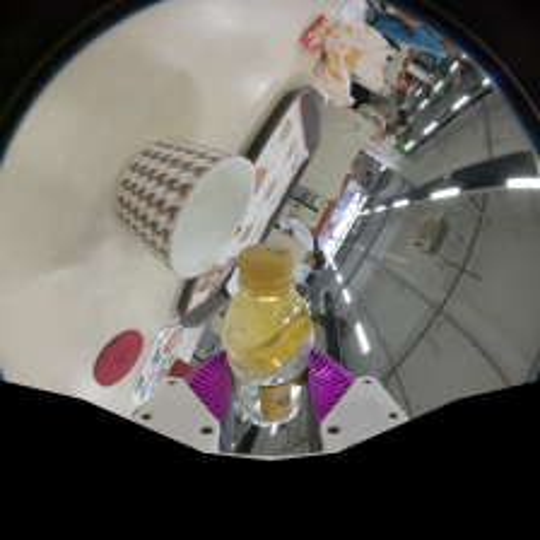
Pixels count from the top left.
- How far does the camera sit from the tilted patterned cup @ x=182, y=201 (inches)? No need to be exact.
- 3in.
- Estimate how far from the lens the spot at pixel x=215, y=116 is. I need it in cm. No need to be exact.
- 13cm.
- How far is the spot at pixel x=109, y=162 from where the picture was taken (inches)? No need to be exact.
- 3in.
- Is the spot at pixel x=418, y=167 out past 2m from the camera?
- Yes.
